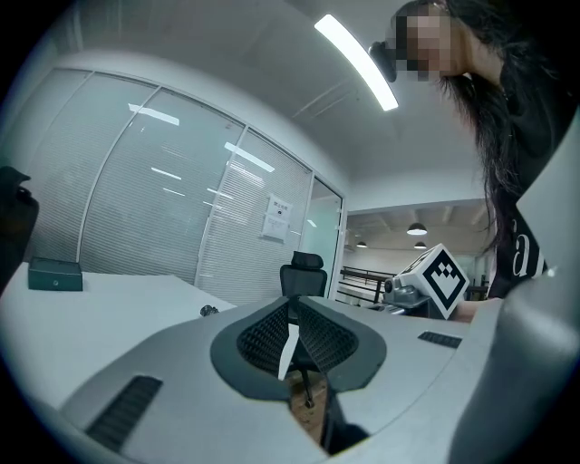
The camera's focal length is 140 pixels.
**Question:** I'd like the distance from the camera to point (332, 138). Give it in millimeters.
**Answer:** 2239 mm from the camera.

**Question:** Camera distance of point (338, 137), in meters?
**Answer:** Somewhere near 2.233 m.

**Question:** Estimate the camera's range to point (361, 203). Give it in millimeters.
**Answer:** 2318 mm.

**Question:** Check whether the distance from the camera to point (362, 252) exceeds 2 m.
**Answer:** Yes.

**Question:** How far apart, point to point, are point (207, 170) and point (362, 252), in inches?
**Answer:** 224.1 in or so.

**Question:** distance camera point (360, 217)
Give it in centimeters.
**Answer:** It's roughly 454.7 cm from the lens.

